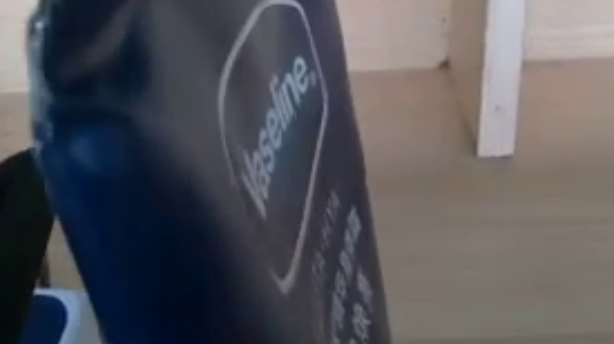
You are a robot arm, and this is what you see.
**Point column 74, row 316 and point column 456, row 291: distance? Give it in metres.**
approximately 0.146 m

**point column 608, row 70 vs point column 416, row 340, which is further away**
point column 608, row 70

**Depth ordering question: point column 365, row 61 in front of point column 74, row 316 relative to the camera?**
no

**What's the distance from my viewpoint to point column 398, row 262? Give it in metres.**
approximately 0.306 m

**Compute the depth of point column 456, row 291 in camera coordinates. Give it in metres.**
approximately 0.288 m

